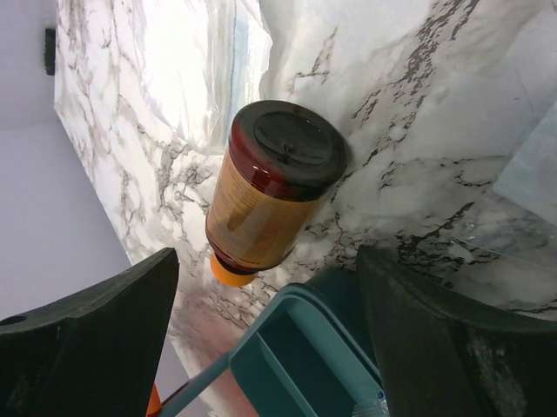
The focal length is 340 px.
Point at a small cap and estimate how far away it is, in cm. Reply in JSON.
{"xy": [235, 280], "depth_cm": 18.4}
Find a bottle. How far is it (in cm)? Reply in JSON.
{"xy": [287, 155], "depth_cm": 11.8}
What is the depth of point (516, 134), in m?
0.093
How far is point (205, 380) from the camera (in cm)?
25.3
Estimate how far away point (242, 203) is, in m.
0.127
